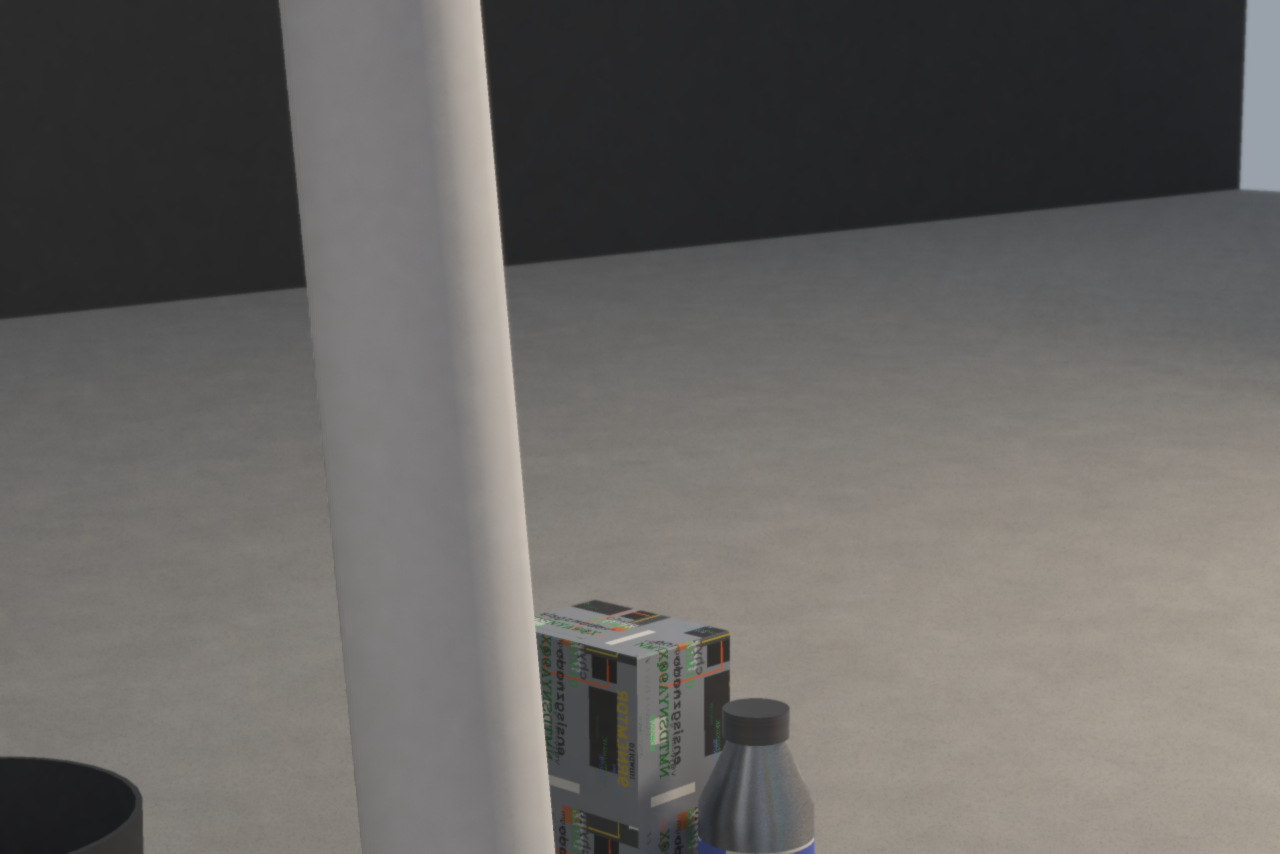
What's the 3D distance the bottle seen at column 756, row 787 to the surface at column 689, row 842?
6 cm
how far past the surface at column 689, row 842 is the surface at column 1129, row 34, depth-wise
424 cm
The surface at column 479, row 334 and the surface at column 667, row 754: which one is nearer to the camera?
The surface at column 479, row 334
